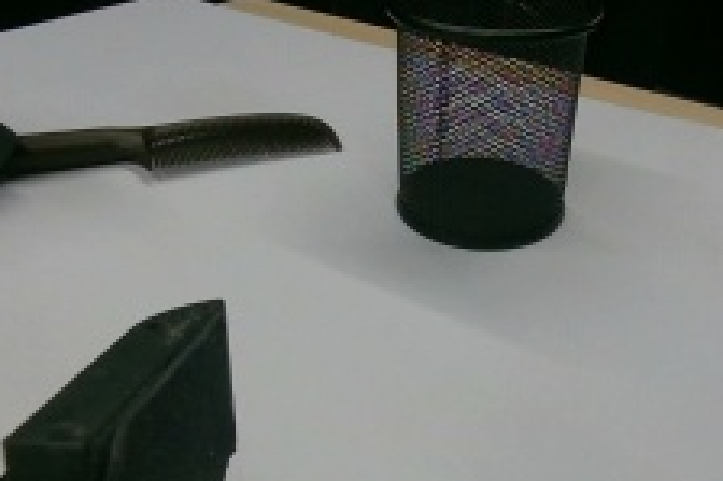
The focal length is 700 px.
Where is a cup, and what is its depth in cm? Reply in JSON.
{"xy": [492, 111], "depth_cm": 28.2}
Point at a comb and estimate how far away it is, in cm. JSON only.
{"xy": [192, 140], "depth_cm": 37.5}
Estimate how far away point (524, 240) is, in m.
0.32
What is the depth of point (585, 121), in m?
0.44
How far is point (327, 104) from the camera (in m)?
0.45
